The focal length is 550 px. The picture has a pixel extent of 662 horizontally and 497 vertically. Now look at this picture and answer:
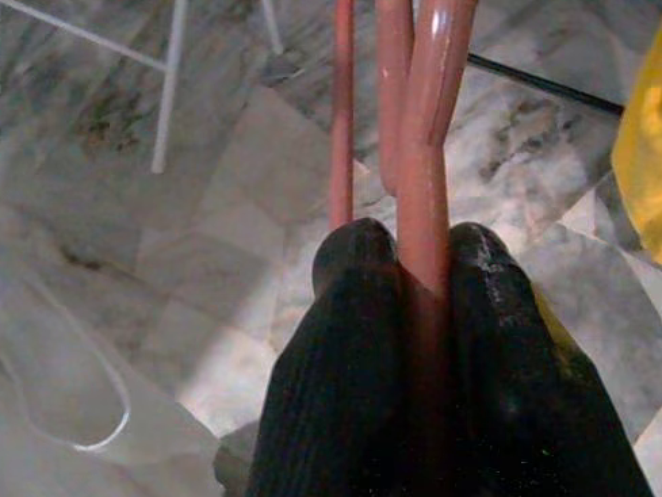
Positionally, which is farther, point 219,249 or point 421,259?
point 219,249

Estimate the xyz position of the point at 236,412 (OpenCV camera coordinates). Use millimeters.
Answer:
(-128, 225, 774)

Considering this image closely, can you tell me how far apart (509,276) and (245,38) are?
1.240 metres

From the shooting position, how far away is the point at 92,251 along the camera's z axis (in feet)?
2.950

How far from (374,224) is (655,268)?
0.963 m

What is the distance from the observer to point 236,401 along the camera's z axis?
0.782 metres

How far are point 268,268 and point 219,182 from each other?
19.7cm

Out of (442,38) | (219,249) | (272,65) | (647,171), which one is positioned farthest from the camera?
(272,65)

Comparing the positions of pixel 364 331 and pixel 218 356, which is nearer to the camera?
pixel 364 331

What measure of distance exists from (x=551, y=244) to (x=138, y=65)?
0.879 m

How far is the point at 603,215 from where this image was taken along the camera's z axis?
3.102ft

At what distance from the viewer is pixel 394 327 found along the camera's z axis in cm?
6.7

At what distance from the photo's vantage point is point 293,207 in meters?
0.947

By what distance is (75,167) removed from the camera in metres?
0.987

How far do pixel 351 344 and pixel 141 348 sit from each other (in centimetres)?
81.9

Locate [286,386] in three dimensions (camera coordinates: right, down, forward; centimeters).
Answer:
(-0.5, 1.5, 6.2)

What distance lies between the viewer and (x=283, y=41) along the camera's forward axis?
1.205m

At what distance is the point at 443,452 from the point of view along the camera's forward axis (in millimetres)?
69

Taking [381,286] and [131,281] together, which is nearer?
[381,286]

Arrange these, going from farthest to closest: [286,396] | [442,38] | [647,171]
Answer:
[647,171] > [442,38] > [286,396]

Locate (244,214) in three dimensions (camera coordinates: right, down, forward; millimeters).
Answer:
(-143, -57, 939)

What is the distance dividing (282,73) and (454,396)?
44.96 inches

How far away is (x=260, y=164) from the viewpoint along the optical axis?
0.998m
